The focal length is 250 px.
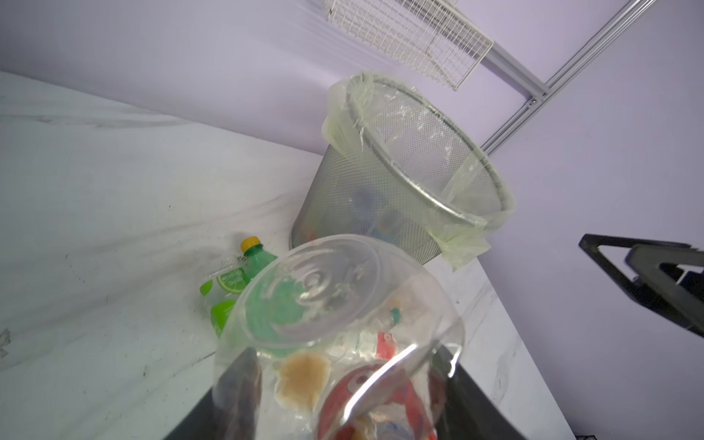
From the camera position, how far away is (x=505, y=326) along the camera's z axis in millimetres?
648

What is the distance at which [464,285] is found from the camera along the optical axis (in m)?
0.664

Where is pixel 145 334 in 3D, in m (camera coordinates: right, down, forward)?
(-0.244, 0.135, 0.303)

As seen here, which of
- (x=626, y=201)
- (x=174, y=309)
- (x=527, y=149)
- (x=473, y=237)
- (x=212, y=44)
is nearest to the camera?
(x=473, y=237)

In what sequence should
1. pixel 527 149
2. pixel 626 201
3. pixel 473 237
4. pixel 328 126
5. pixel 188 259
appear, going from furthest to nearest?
pixel 527 149 > pixel 626 201 > pixel 188 259 > pixel 328 126 > pixel 473 237

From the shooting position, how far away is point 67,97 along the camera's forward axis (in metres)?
0.425

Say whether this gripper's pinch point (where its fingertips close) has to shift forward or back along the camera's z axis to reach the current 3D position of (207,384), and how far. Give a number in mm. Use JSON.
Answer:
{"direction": "forward", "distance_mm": 210}

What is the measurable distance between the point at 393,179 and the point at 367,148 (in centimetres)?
4.0

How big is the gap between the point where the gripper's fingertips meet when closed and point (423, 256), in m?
0.255

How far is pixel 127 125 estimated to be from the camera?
452 millimetres

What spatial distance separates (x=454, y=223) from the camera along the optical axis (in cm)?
25.5

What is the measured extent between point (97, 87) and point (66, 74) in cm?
4.0

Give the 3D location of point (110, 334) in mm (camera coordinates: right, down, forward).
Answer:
(-274, 129, 289)

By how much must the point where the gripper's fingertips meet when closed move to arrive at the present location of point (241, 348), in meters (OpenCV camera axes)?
(-0.040, -0.002, 0.003)

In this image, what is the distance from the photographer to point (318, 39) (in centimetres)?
49.2

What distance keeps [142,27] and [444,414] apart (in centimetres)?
62.0

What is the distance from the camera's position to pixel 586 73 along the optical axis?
64.8cm

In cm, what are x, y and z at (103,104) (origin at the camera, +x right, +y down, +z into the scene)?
(-44.1, -19.1, 45.1)

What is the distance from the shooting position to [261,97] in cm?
55.4

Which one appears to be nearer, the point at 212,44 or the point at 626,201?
the point at 212,44

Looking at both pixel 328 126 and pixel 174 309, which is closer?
pixel 328 126

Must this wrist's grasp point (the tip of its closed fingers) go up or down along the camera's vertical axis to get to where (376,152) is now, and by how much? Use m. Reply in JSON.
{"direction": "up", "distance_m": 0.110}

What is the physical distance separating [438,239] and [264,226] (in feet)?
1.052

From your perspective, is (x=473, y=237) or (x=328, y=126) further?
(x=328, y=126)

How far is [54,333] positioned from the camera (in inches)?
10.56

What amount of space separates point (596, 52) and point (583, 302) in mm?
590

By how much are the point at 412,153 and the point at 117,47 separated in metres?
0.546
